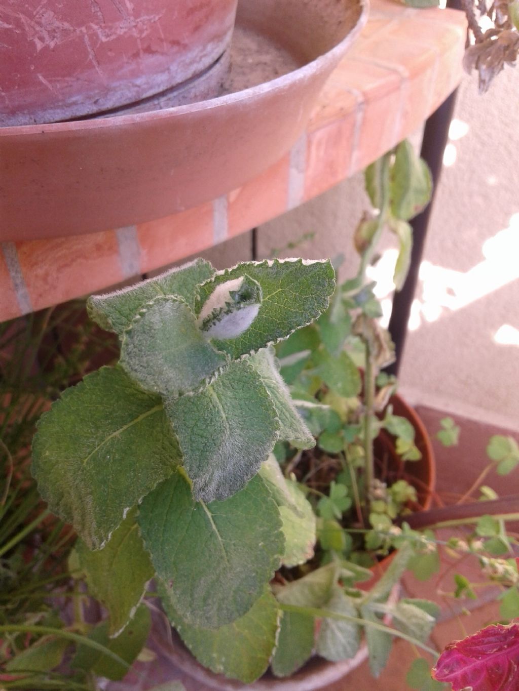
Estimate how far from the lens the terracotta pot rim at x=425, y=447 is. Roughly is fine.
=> 0.91 m
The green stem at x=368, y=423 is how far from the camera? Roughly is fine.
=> 0.82 m
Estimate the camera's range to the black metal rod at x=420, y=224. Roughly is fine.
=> 0.83 m
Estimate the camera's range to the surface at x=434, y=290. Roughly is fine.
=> 1.12 m
